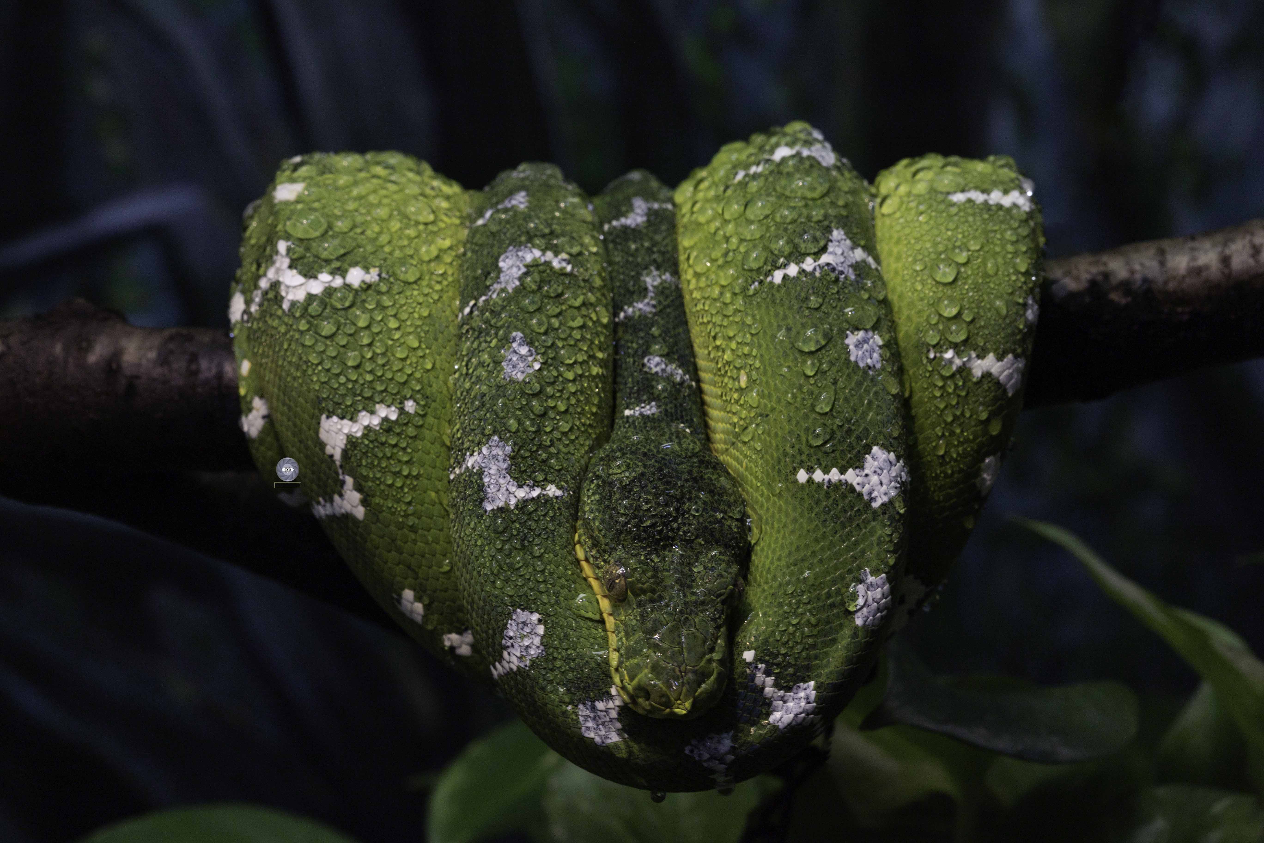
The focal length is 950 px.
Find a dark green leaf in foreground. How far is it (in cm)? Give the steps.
Position in the image: (1007, 713)
Edges: (886, 695), (1134, 731)
Size in pixels = √((1134 - 886)² + (731 - 695)²) = 251 px
Real size ≈ 5.5 cm
Distance = focal length × real size / size in pixels = 950 × 5.5 / 251 = 20.8 cm
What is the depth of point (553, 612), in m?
0.159
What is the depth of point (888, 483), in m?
0.163
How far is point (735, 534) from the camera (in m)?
0.165
